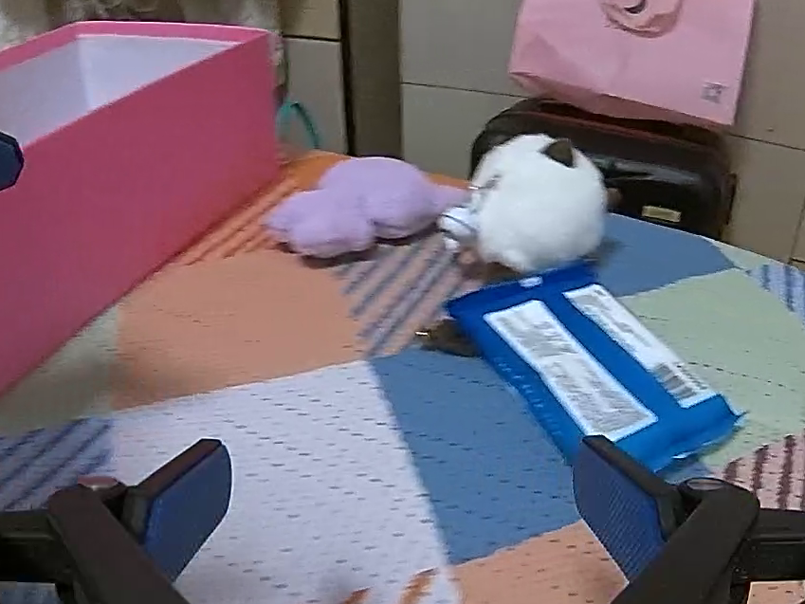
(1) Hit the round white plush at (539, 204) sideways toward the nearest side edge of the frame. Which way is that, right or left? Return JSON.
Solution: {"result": "right"}
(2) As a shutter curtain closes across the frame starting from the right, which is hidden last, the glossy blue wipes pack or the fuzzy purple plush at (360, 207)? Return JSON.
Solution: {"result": "the fuzzy purple plush"}
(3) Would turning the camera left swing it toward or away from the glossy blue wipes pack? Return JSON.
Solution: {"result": "away from"}
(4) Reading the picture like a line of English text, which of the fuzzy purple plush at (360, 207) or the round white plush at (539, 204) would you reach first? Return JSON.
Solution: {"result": "the fuzzy purple plush"}
